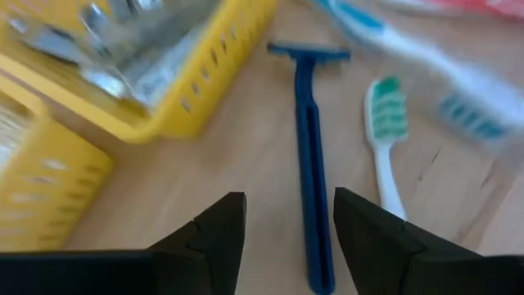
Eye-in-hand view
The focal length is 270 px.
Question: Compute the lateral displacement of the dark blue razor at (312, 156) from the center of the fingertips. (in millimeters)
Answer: It's 13 millimeters right.

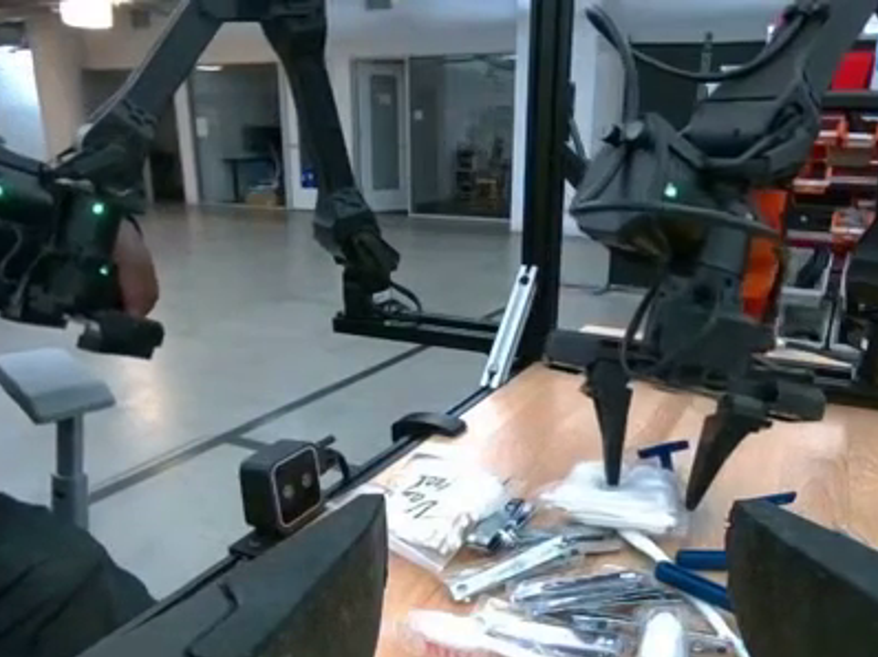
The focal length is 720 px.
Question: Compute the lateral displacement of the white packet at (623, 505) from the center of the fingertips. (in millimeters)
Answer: It's 80 millimeters right.

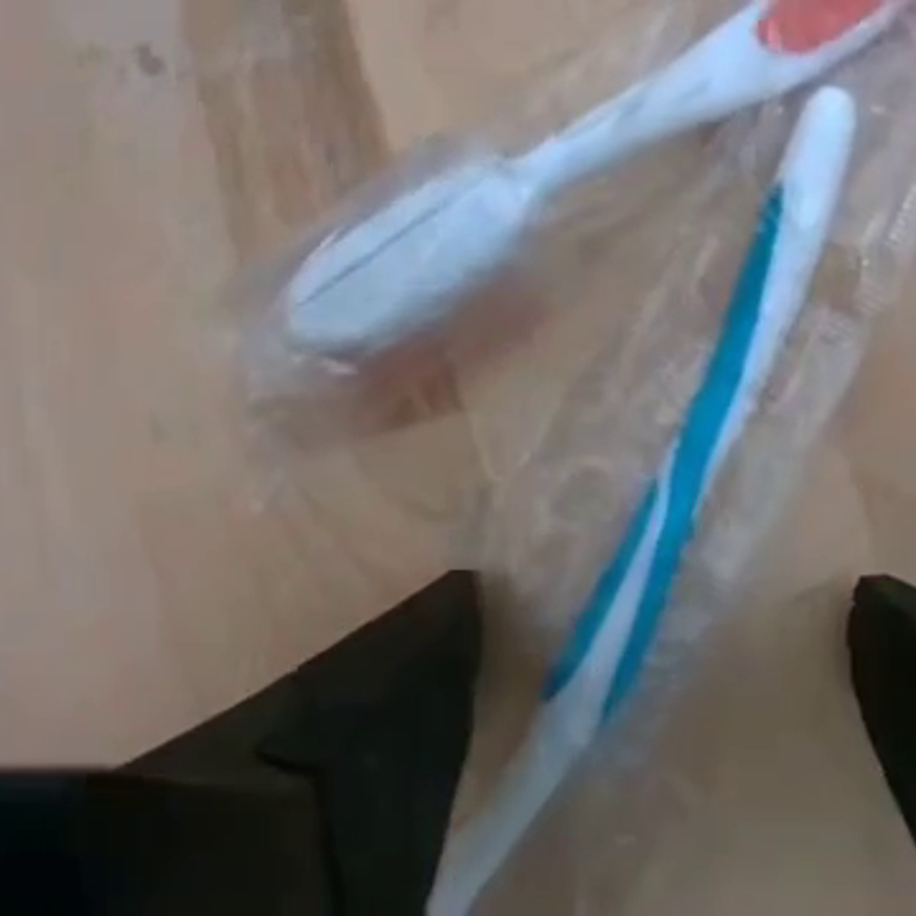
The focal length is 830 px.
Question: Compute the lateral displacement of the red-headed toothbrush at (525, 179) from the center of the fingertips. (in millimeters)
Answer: It's 16 millimeters left.

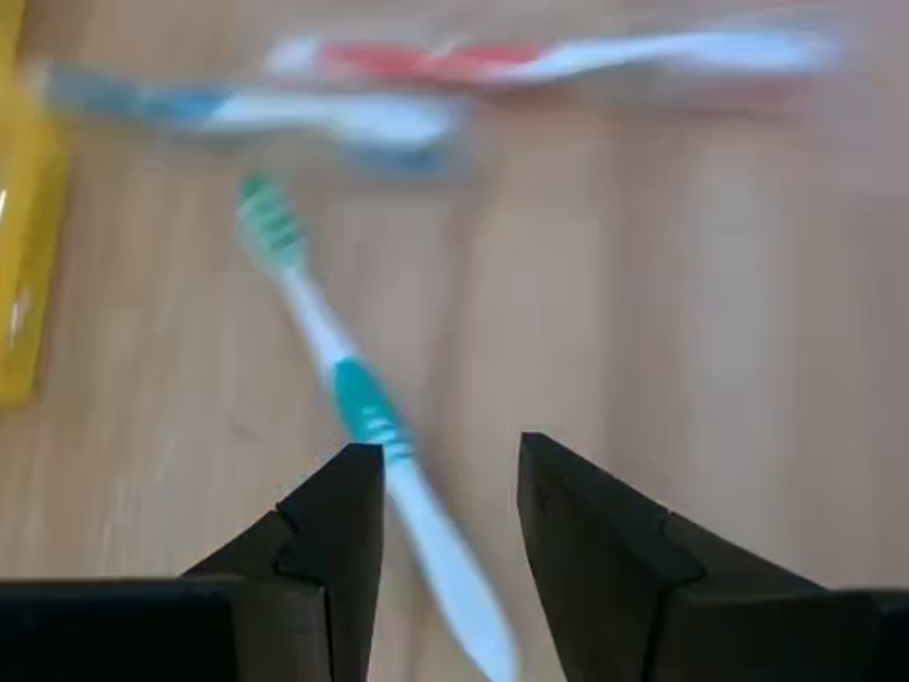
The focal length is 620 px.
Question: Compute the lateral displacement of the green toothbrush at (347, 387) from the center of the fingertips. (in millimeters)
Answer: It's 23 millimeters left.

